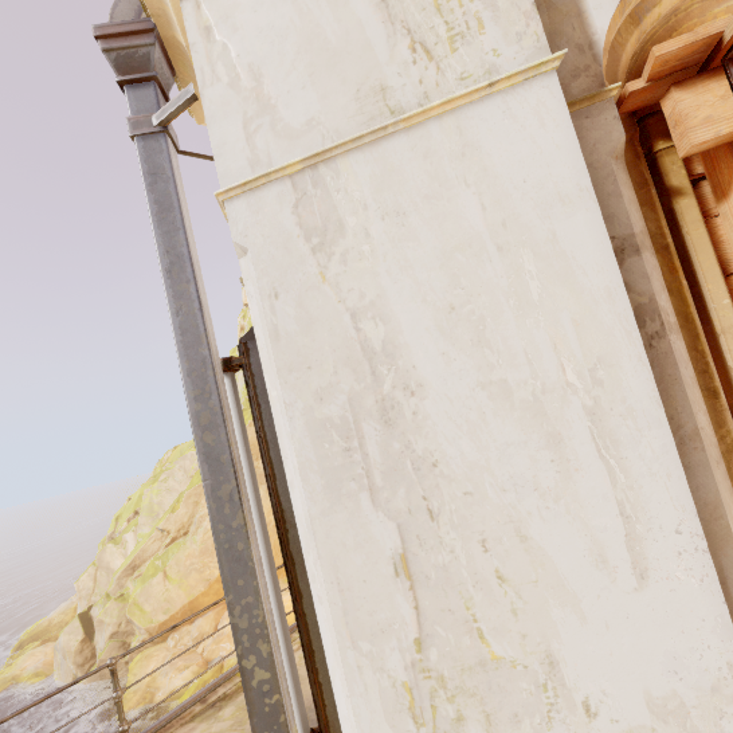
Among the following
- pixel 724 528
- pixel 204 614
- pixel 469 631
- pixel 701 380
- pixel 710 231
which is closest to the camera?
pixel 469 631

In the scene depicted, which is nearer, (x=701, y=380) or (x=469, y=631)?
(x=469, y=631)

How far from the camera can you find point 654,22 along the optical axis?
1.40 meters

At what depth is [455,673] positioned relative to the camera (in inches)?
43.3

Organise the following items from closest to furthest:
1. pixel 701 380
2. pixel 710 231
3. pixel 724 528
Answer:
1. pixel 724 528
2. pixel 701 380
3. pixel 710 231

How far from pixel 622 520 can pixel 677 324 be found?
630 millimetres

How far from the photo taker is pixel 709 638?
972mm

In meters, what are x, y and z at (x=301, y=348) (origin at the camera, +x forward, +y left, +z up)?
(1.25, 0.19, 0.05)

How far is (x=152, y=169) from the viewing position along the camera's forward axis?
1584 millimetres

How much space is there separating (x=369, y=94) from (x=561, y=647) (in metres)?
1.55

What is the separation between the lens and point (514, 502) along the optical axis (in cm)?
109

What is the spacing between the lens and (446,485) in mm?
1129

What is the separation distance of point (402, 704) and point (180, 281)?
1474 mm

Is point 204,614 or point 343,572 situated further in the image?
point 204,614

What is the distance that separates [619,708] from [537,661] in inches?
7.7

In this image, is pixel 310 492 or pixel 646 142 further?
pixel 646 142

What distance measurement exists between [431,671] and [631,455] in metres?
0.75

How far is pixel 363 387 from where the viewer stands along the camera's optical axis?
120cm

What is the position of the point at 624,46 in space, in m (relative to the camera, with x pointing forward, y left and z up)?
(1.39, -0.83, 1.03)

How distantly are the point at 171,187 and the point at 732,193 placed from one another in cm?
185

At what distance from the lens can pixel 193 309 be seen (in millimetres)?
1529

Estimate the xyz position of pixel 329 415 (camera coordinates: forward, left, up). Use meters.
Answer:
(1.22, 0.11, -0.14)

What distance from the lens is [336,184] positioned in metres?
1.25
